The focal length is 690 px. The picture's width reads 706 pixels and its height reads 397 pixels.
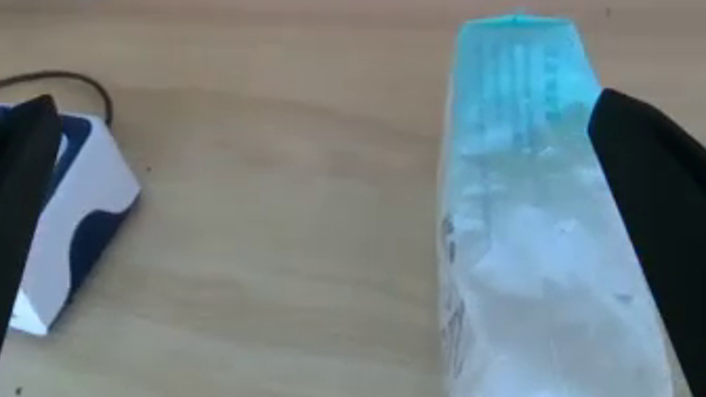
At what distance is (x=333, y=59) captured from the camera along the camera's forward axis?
485 mm

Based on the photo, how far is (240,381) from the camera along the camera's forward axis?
1.101 ft

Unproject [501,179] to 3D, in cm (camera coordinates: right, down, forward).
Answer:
(5.5, -0.7, 27.0)

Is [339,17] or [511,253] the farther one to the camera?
[339,17]

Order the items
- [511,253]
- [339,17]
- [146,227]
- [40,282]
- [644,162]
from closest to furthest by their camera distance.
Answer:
1. [644,162]
2. [511,253]
3. [40,282]
4. [146,227]
5. [339,17]

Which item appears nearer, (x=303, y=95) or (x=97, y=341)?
(x=97, y=341)

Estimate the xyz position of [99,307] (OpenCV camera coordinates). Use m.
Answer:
(-0.139, 0.060, 0.372)

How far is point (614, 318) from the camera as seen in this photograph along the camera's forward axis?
231mm

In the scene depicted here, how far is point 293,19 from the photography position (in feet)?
1.706

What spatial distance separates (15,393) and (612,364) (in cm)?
28.1

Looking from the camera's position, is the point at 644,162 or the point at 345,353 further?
the point at 345,353

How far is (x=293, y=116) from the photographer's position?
0.452 m

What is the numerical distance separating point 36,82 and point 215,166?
19.3cm

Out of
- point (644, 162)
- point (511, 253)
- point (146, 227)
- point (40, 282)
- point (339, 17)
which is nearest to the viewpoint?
point (644, 162)

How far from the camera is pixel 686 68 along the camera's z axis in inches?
17.06

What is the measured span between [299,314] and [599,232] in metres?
0.160

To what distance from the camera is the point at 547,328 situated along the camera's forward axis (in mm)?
227

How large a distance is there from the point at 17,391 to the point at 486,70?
0.914 feet

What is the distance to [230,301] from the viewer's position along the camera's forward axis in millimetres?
366

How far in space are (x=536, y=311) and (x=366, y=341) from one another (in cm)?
12.6

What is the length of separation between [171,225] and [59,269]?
0.075 meters

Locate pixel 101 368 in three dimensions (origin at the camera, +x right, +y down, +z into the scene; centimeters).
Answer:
(-12.8, 8.7, 34.7)

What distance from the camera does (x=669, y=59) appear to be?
0.440 meters
